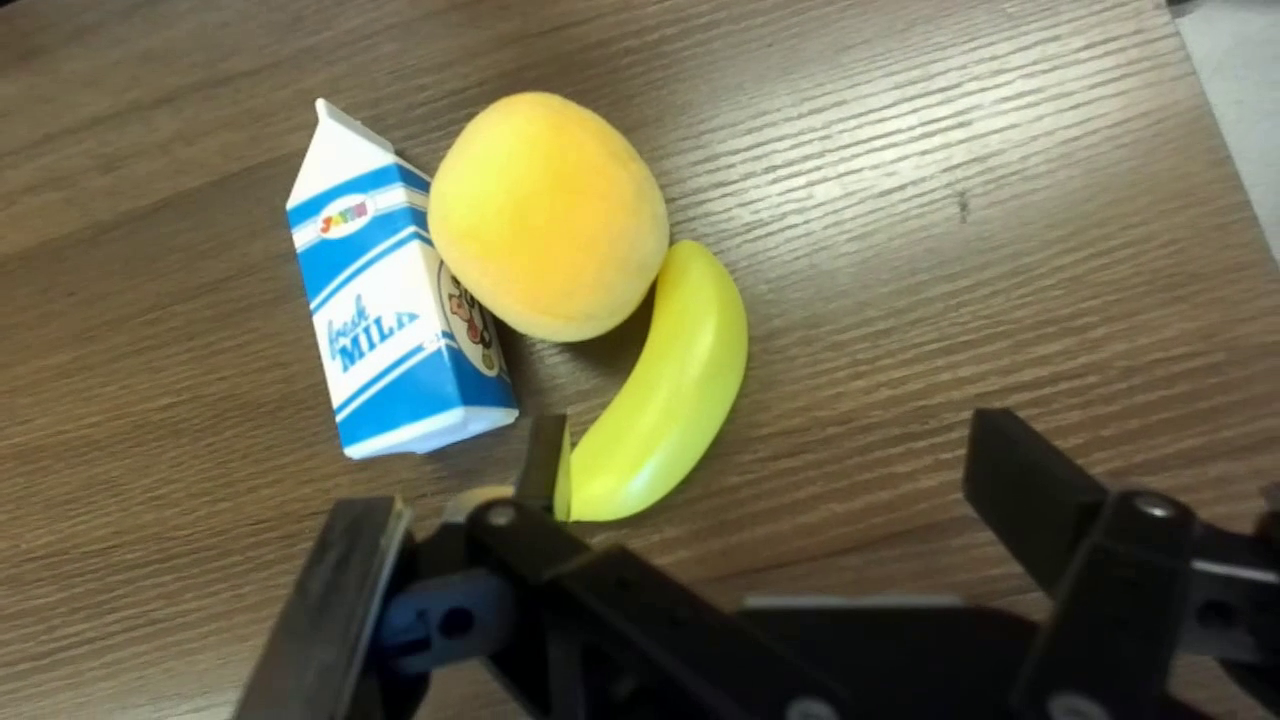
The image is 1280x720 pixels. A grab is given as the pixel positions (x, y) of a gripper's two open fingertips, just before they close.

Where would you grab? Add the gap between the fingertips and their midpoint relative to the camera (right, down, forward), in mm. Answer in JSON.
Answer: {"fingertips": [[468, 336], [660, 123]], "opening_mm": 81, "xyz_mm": [-23, -38, 208]}

